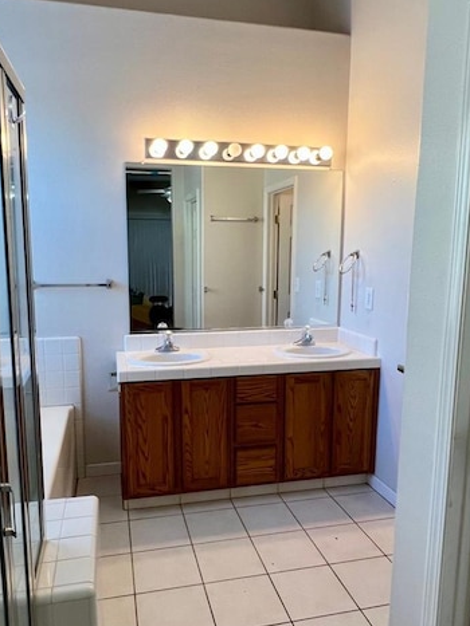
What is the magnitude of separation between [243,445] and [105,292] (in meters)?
1.22

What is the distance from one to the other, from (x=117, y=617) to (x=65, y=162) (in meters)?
2.32

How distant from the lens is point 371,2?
2.83m

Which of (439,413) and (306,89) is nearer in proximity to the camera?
(439,413)

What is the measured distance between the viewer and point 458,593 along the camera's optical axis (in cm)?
145

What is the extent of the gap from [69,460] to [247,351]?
48.2 inches

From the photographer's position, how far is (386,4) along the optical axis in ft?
8.84

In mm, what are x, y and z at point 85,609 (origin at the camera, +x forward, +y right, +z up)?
(1203, -372, -735)

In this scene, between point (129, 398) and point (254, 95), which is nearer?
point (129, 398)

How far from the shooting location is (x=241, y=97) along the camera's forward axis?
3.08 m

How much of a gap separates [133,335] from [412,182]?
1.78 m

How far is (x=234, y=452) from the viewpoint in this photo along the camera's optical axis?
112 inches

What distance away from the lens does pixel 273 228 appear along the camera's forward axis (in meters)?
3.31

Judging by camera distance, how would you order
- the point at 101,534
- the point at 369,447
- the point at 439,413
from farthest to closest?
the point at 369,447, the point at 101,534, the point at 439,413

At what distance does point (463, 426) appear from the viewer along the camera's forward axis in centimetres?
139

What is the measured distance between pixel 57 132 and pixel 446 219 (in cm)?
227

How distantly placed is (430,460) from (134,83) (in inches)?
99.8

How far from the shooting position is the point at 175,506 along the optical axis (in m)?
2.81

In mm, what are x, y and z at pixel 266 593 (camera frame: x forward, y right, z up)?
(2079, 130, -1186)

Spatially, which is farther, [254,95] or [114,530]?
[254,95]

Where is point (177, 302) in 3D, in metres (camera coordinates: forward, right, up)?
(3.17, -0.37, 0.06)

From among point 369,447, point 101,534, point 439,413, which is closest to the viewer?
point 439,413

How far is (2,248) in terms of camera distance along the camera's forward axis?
1081 mm
